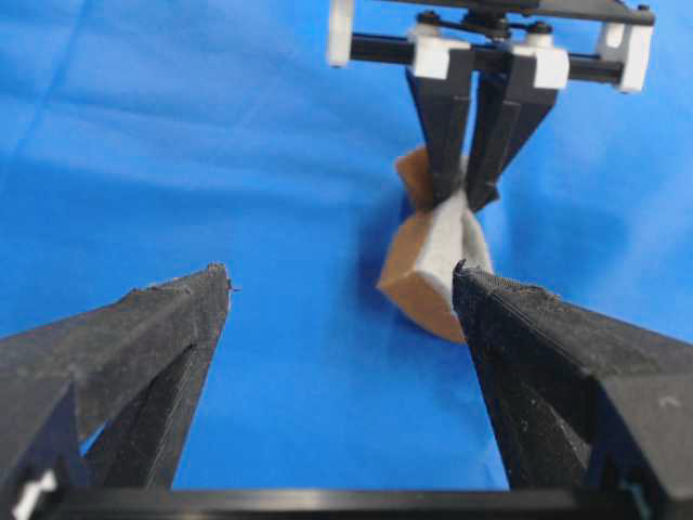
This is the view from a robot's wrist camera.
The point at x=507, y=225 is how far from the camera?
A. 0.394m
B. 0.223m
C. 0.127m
A
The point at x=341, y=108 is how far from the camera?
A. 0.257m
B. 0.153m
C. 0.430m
C
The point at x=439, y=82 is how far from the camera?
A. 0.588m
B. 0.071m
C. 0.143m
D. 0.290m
D
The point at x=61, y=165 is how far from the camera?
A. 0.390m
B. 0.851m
A
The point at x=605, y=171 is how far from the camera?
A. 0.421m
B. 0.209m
A
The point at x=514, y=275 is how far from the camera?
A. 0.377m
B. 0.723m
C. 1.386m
A
